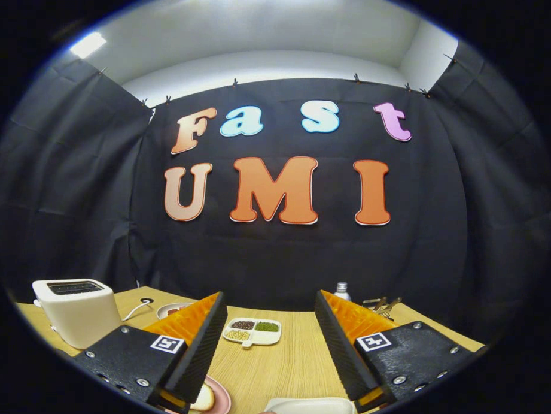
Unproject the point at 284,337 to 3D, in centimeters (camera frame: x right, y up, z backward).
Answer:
(2.6, -39.0, -40.4)

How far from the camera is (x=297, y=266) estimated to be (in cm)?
70.3

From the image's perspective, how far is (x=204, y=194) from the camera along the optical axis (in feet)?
2.81

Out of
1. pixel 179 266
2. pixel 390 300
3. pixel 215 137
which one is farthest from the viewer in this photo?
pixel 215 137

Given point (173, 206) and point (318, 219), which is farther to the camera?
point (173, 206)

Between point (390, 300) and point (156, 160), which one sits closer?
point (390, 300)

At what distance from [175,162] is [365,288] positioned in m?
1.15

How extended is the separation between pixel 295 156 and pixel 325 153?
0.13 m

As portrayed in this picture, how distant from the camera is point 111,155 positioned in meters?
0.83

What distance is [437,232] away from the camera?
637 millimetres

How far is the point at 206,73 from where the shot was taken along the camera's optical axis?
121.3 cm

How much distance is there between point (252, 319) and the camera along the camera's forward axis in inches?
19.50

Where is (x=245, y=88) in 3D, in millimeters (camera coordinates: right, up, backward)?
(-180, 852, -1004)

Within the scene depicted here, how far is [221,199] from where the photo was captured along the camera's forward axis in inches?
32.62

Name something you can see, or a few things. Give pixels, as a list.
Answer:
- wooden desk (277, 361)

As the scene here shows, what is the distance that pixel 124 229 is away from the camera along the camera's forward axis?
0.89m

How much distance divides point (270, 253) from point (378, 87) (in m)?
1.26

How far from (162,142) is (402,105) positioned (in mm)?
1490
